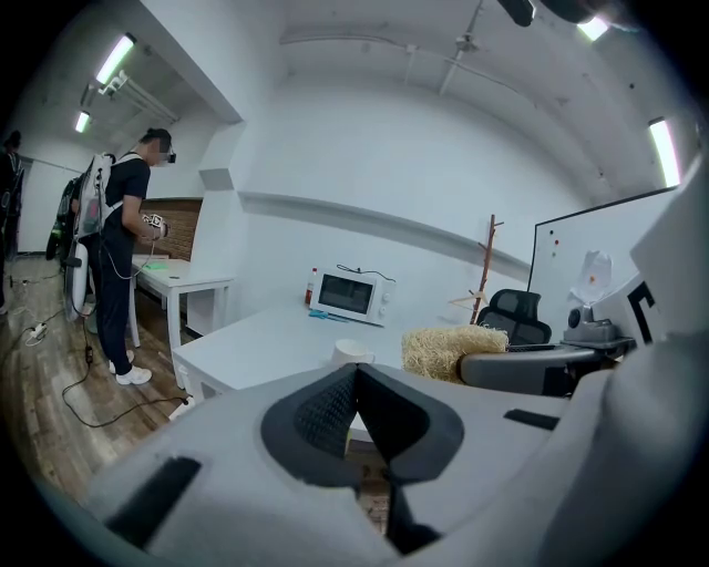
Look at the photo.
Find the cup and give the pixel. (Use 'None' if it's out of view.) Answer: (352, 353)
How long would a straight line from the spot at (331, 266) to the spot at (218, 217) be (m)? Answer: 1.09
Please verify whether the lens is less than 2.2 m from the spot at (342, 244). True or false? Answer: true
